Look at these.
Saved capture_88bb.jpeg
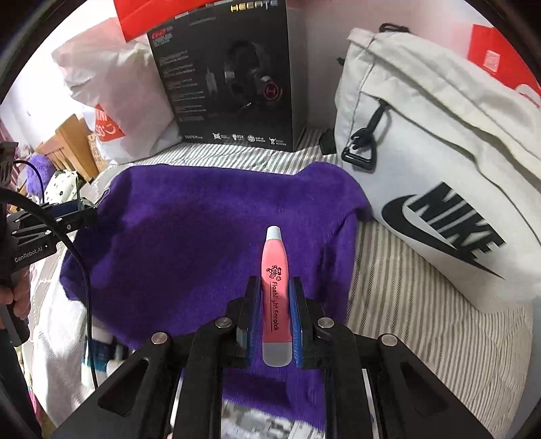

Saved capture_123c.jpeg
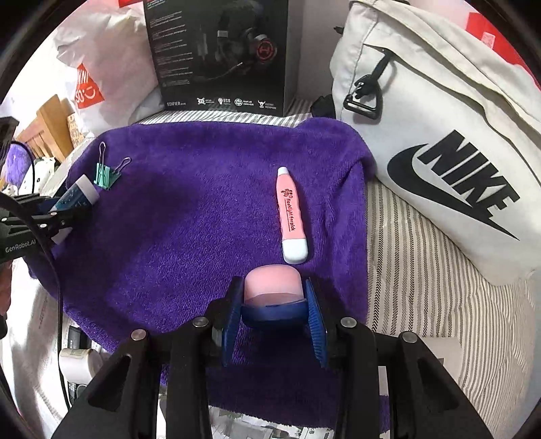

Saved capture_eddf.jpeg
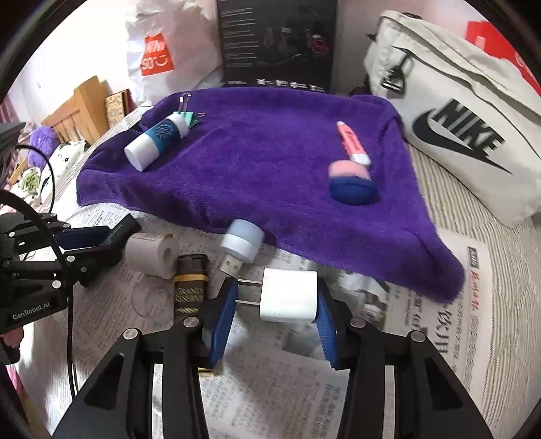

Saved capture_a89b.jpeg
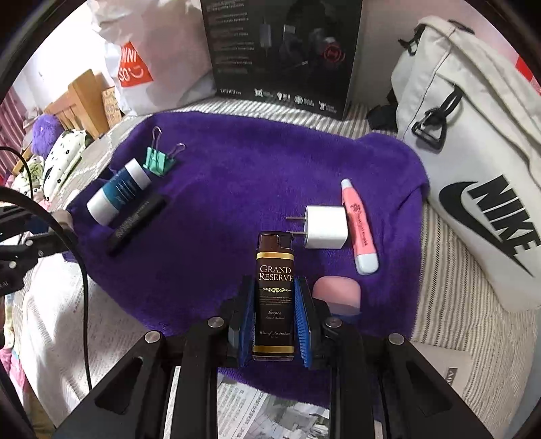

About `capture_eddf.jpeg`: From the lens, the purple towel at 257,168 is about 18.4cm away.
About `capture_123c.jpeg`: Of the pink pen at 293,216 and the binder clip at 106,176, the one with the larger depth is the binder clip.
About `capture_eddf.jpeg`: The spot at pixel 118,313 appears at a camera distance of 11.1cm.
